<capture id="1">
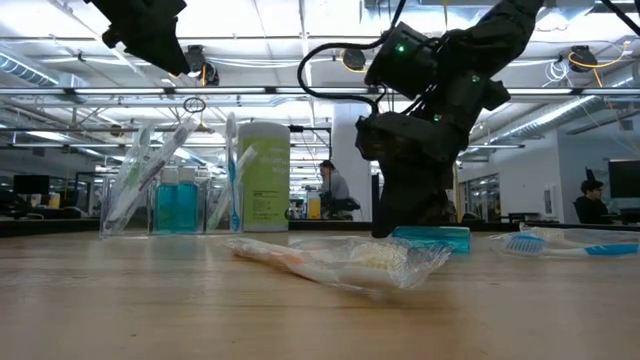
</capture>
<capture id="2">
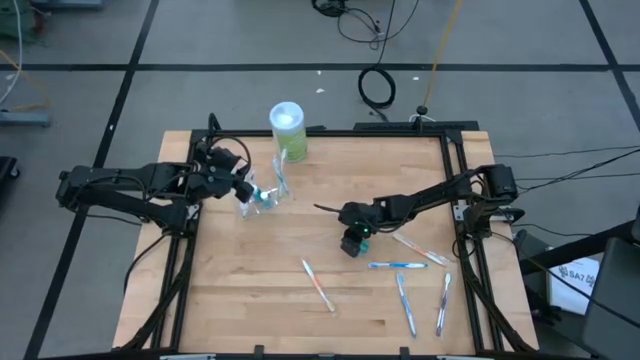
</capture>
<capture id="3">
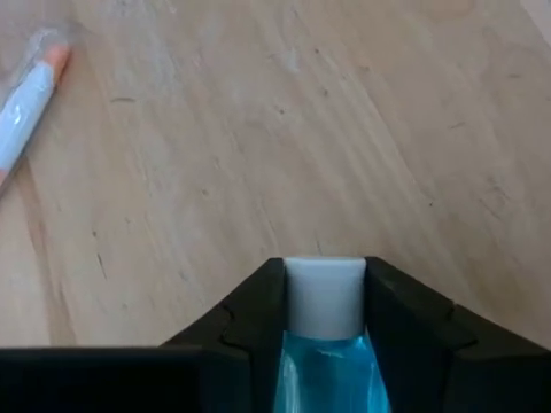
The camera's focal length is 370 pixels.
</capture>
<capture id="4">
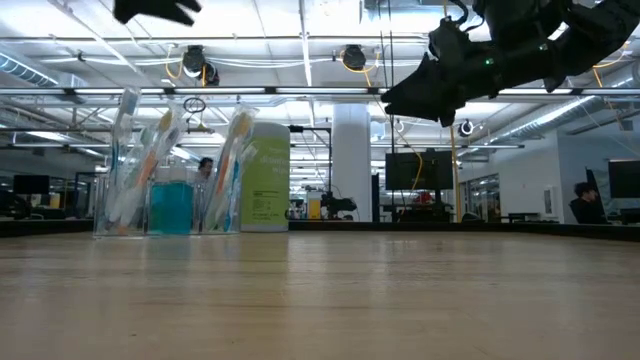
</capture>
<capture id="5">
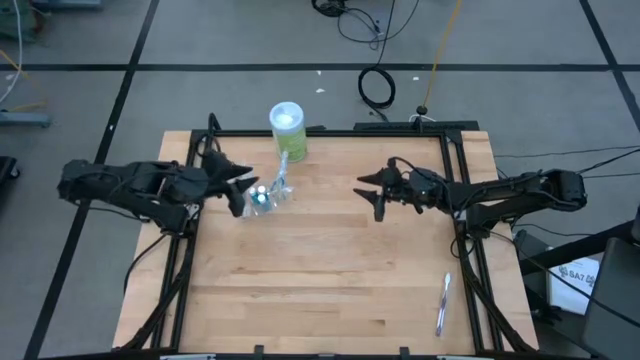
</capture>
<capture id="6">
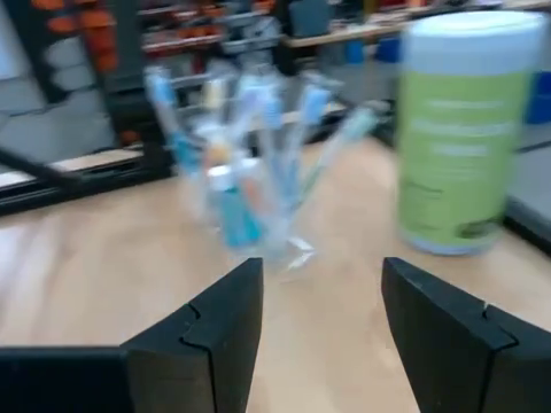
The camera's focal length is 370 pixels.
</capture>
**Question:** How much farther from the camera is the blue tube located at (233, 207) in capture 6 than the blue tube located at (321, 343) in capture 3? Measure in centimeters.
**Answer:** 28.8 centimetres

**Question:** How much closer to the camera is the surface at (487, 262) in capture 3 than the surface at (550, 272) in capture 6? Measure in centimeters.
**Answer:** 23.7 centimetres

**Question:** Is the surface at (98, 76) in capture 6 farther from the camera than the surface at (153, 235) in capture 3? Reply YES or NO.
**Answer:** YES

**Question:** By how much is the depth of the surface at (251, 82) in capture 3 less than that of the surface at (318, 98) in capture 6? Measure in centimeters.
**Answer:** 17.5 centimetres

